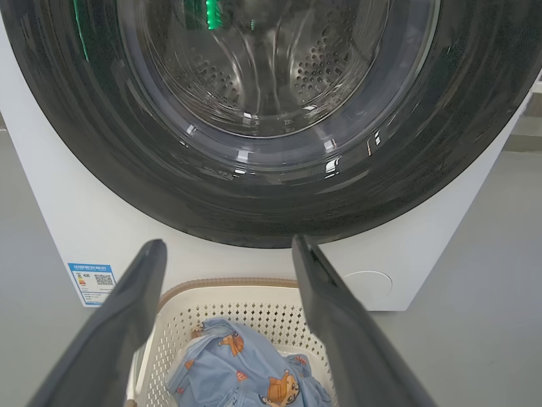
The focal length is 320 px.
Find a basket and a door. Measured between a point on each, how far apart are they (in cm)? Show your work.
Basket: at (226, 293), depth ≈ 46.3 cm
Door: at (277, 203), depth ≈ 37.0 cm
Difference across the image ≈ 14.7 cm
Depth difference = 46.3 − 37.0 = 9.3 cm
Total distance = √(difference across the image² + depth difference²) = √(14.7² + 9.3²) = 17.4 cm
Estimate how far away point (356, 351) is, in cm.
7.1
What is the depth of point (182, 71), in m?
0.349
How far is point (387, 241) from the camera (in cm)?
44.8
